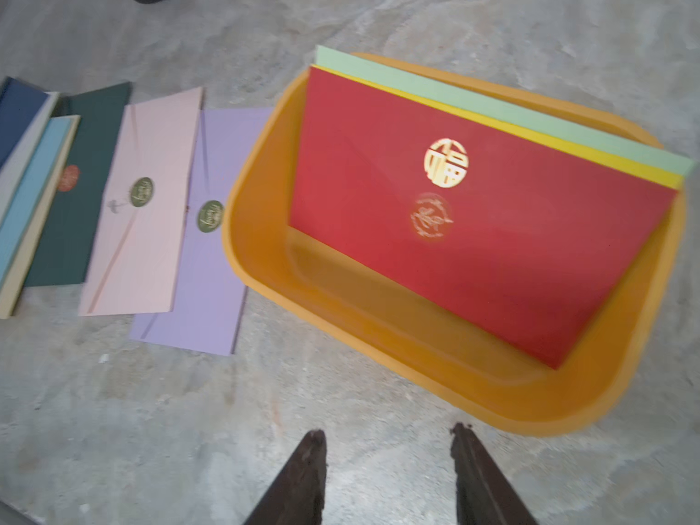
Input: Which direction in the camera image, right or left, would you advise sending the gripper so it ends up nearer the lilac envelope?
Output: left
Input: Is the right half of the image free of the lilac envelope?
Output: yes
